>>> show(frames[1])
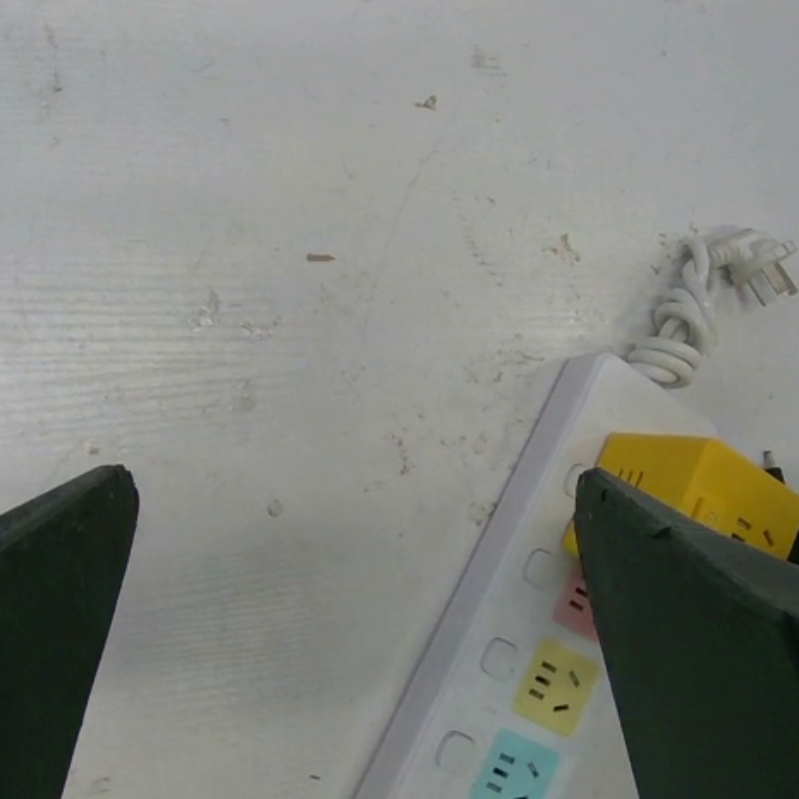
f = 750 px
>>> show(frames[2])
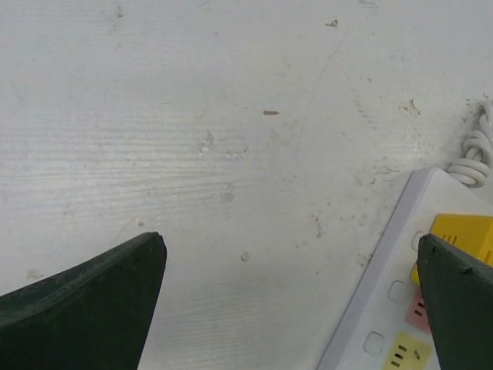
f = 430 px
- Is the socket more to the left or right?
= right
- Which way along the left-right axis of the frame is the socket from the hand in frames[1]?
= right
